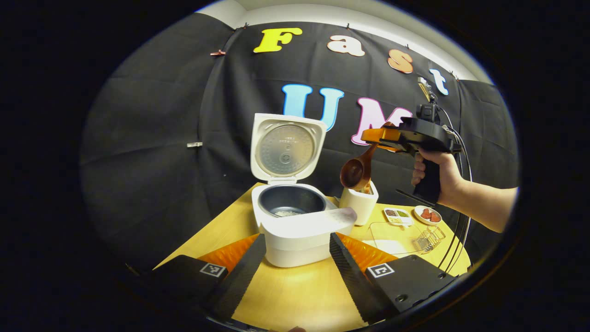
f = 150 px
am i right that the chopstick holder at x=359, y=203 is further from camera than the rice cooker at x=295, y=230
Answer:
Yes
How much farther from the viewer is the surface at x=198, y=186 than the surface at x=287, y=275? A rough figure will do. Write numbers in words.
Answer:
Five hundred thirty-six millimetres
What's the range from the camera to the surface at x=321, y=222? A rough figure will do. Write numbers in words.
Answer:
Two hundred eighty-one millimetres
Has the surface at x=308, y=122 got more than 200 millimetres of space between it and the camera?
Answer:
Yes
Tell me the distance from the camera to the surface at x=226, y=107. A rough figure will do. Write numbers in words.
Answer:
Seven hundred sixty-five millimetres
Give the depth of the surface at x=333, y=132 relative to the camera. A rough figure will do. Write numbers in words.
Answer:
Seven hundred forty-five millimetres
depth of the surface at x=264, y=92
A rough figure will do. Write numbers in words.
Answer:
Seven hundred thirty-eight millimetres
